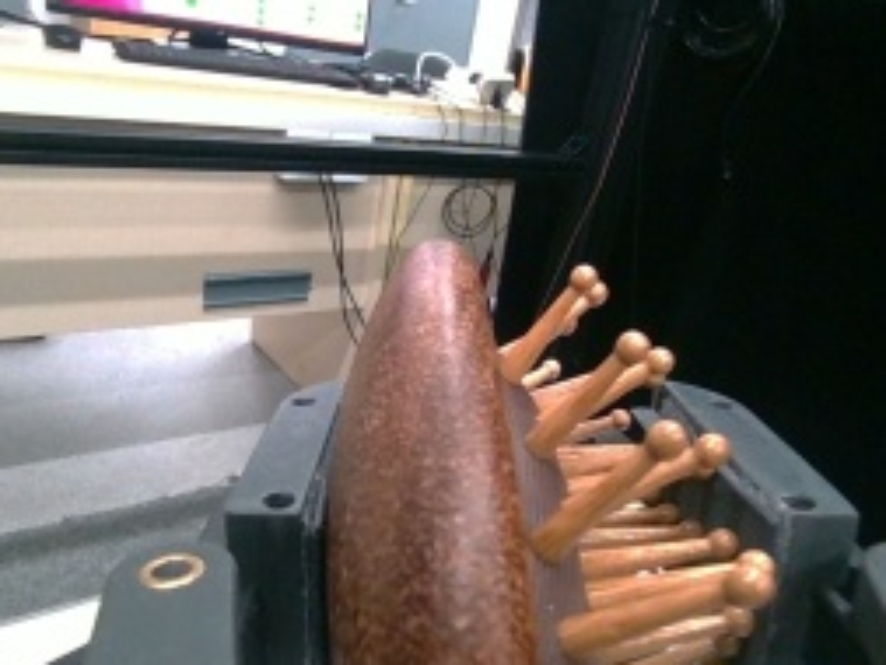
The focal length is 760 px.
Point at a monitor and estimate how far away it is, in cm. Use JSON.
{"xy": [285, 22], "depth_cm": 152.2}
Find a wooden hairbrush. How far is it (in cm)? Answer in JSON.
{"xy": [506, 656], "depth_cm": 6.2}
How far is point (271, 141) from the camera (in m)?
0.972
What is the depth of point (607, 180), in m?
1.274
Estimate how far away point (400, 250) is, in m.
1.554
